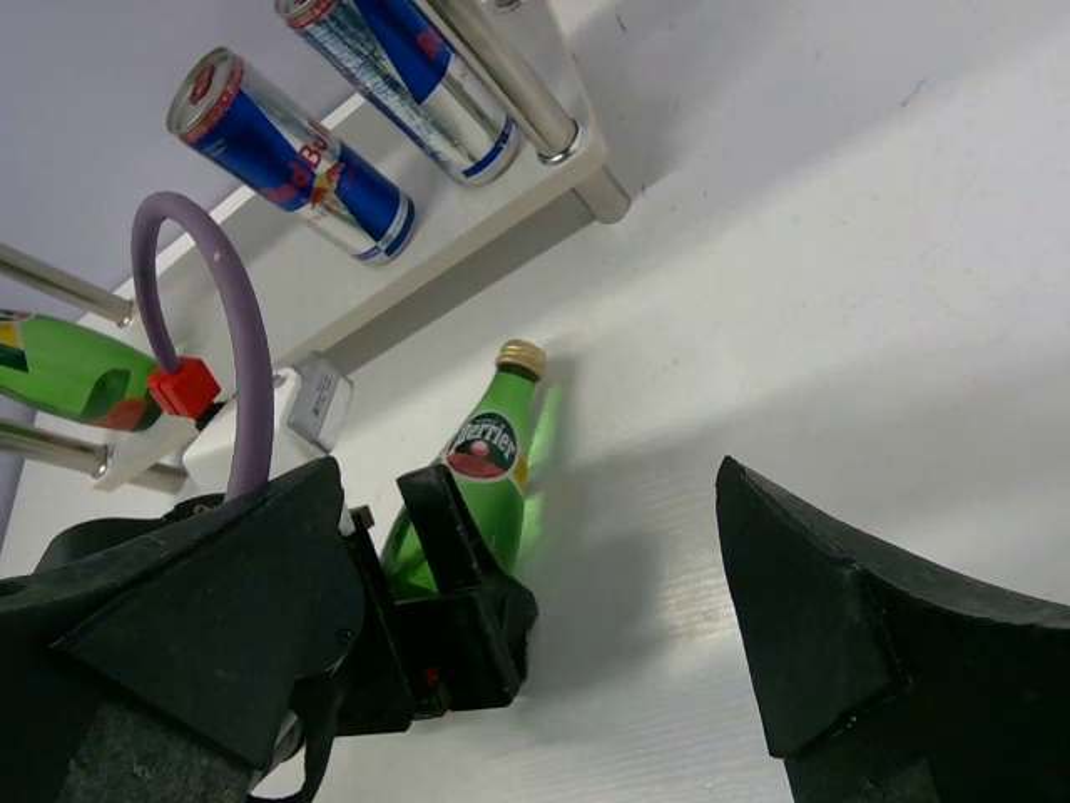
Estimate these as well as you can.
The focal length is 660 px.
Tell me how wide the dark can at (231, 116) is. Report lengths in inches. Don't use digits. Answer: Two inches
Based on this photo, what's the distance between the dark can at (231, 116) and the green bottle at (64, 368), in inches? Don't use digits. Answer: Ten inches
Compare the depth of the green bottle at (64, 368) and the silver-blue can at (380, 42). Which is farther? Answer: The green bottle
